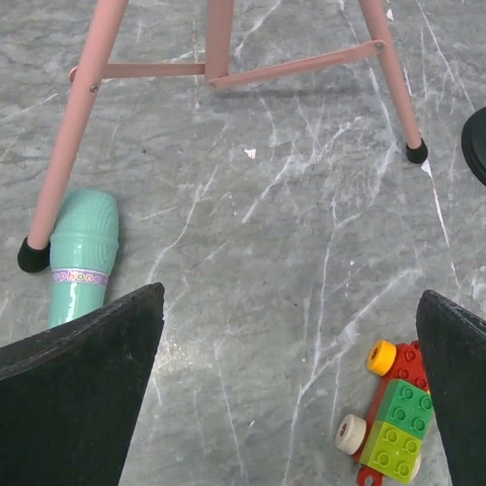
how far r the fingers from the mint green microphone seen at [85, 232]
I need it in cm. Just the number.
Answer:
21.6
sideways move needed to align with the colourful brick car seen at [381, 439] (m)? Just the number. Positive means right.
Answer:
0.058
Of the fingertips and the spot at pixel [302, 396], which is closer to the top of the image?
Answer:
the fingertips
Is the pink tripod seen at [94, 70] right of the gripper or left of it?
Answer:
left
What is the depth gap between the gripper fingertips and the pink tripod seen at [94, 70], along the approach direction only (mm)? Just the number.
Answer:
142
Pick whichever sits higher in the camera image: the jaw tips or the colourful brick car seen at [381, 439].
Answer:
the jaw tips
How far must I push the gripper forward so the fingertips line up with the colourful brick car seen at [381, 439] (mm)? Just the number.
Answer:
6
